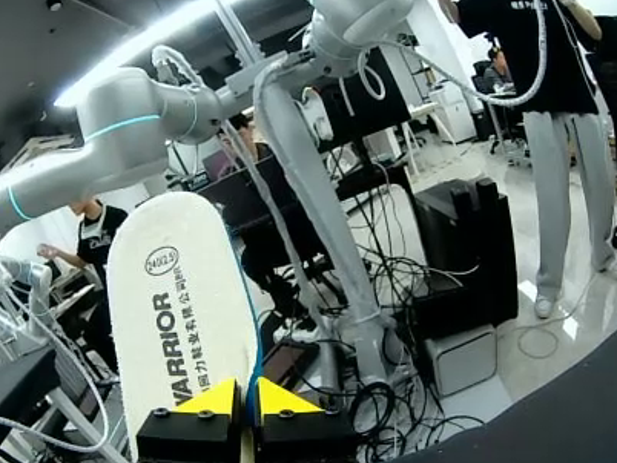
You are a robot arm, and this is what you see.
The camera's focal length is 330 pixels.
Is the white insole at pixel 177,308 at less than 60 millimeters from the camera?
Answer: no
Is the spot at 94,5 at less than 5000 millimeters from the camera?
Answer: yes
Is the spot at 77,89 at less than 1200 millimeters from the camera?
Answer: no
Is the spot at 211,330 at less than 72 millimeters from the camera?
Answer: no
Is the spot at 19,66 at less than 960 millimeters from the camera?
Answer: no
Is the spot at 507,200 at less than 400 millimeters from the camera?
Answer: no
